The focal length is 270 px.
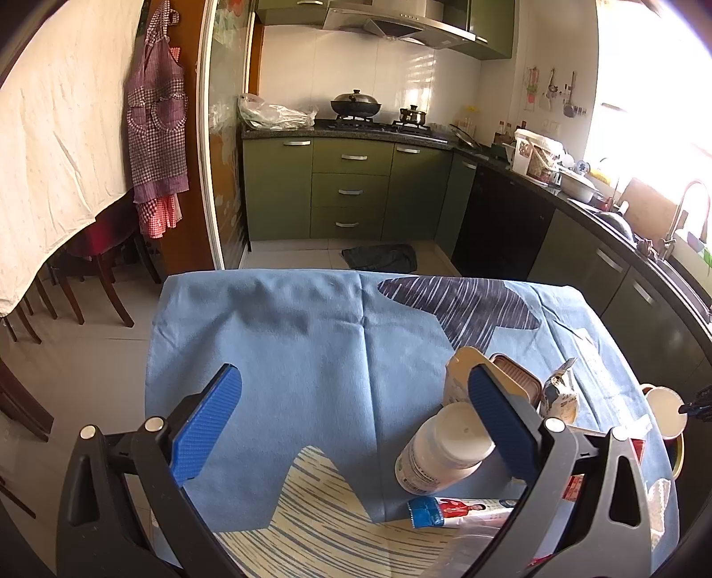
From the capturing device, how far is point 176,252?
1046 mm

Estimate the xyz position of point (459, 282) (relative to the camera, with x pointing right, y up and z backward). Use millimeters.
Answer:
(139, 11, -342)

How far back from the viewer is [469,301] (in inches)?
12.60

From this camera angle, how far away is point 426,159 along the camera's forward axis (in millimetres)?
1514

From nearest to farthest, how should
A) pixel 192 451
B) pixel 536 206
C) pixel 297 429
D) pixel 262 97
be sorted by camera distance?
pixel 192 451 < pixel 297 429 < pixel 536 206 < pixel 262 97

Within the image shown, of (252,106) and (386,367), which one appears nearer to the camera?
(386,367)

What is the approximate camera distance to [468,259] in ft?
4.909

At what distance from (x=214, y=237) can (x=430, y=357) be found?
1033mm

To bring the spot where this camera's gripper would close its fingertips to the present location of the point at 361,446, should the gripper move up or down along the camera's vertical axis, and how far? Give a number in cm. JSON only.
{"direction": "down", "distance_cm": 8.8}

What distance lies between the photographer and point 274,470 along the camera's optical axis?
168mm

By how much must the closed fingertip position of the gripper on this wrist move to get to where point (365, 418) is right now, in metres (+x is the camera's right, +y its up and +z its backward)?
(0.010, -0.072, -0.083)

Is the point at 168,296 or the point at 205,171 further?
the point at 205,171

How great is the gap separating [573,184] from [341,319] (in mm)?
1303

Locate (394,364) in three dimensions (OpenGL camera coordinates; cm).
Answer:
(4.0, -7.2, -26.0)

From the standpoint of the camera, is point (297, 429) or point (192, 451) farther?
point (297, 429)

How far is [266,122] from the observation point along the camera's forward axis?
49.17 inches

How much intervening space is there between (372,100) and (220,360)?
1758 mm

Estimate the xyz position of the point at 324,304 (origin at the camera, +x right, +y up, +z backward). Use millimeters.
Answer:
(-32, -15, -299)

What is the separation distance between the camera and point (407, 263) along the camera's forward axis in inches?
70.26

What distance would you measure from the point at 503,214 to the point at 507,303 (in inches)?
41.23

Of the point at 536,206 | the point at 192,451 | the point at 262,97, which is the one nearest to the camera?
the point at 192,451

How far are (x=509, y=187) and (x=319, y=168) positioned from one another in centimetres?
102.9

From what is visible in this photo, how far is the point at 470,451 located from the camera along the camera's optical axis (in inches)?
4.63

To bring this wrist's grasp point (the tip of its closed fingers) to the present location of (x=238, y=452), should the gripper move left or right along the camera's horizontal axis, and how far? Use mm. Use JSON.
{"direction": "left", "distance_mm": 90}

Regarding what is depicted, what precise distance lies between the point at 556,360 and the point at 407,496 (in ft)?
0.824

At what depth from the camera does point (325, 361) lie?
25.6 cm

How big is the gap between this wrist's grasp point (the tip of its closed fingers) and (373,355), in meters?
0.140
